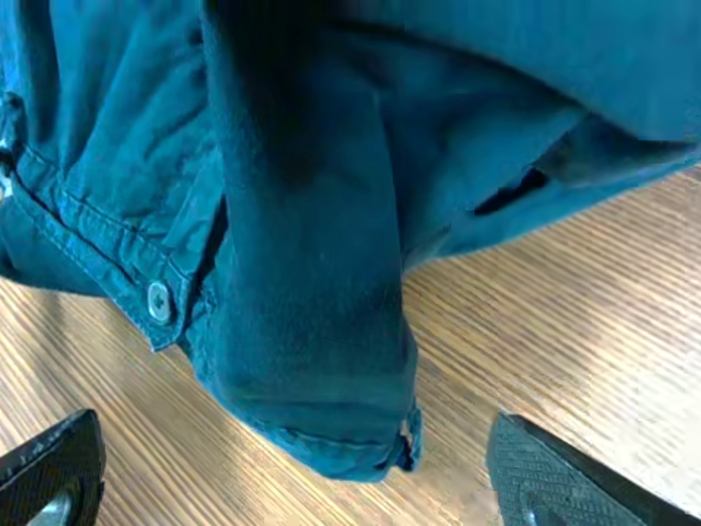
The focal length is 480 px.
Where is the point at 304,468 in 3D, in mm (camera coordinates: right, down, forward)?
(-21, 92, 212)

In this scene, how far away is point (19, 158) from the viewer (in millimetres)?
174

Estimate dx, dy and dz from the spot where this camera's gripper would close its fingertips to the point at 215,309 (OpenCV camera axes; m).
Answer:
(-0.034, -0.020, 0.052)

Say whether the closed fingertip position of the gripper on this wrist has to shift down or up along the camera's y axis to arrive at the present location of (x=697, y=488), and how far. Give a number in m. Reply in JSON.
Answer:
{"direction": "down", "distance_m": 0.038}

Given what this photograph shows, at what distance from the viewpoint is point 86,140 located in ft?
0.527

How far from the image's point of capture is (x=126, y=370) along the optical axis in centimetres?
24.7

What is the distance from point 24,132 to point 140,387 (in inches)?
5.50

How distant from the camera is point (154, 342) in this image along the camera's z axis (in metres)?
0.164

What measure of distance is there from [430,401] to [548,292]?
6.0 centimetres

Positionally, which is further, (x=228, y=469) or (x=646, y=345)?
(x=228, y=469)

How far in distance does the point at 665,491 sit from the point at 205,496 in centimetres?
19.4

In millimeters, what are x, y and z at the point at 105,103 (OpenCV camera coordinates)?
(-84, -55, 154)

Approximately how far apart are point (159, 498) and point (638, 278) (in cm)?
24.5

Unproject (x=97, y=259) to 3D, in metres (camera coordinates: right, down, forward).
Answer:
(-0.093, -0.001, 0.166)

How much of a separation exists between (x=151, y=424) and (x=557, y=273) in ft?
0.685

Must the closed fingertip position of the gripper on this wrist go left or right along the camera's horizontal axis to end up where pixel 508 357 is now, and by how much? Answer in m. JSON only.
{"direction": "right", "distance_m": 0.066}

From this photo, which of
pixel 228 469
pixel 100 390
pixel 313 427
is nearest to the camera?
pixel 313 427

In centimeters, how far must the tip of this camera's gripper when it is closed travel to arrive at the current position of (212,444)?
15.7

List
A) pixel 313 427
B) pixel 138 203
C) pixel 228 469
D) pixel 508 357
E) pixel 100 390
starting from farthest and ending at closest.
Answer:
pixel 100 390
pixel 228 469
pixel 508 357
pixel 138 203
pixel 313 427

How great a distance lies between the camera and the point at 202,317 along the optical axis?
151 millimetres

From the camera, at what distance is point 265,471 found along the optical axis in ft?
0.719

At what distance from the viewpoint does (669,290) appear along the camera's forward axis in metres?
0.161

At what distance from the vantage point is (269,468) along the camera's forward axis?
21.8 centimetres

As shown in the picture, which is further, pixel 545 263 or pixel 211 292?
pixel 545 263

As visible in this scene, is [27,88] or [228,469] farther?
[228,469]

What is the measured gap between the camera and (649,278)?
0.533 feet

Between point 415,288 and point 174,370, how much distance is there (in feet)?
0.433
